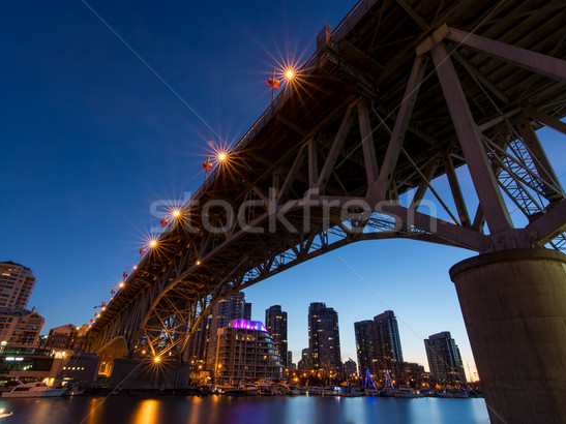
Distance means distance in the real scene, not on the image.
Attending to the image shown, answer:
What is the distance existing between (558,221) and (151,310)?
39381 millimetres

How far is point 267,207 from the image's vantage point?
1768cm

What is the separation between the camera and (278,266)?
23288 mm

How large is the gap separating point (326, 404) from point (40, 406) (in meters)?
38.0

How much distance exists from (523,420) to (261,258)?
72.9 feet

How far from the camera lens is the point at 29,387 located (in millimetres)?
41085

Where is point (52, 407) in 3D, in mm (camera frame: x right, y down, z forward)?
(-18792, 15980, 26096)

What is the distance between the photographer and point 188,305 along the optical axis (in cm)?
4085

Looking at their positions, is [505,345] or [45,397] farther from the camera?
[45,397]

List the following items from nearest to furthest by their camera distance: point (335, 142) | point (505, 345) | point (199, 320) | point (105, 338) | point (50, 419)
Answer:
point (505, 345)
point (335, 142)
point (50, 419)
point (199, 320)
point (105, 338)

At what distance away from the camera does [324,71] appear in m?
11.1

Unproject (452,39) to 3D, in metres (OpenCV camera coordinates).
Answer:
(4.72, -4.79, 8.54)

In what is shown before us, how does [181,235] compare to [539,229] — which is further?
[181,235]

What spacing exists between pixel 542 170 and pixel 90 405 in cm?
3568

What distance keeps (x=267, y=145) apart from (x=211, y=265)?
14.9 meters

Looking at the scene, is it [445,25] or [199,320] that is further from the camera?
[199,320]

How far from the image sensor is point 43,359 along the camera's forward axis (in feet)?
264

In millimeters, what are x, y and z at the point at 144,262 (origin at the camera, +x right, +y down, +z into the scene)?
(-15891, 5753, 36399)

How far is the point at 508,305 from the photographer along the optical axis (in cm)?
502

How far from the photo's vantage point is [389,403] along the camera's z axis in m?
67.1

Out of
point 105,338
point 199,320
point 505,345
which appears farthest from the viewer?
point 105,338

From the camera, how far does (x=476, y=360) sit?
532 centimetres

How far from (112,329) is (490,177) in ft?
265
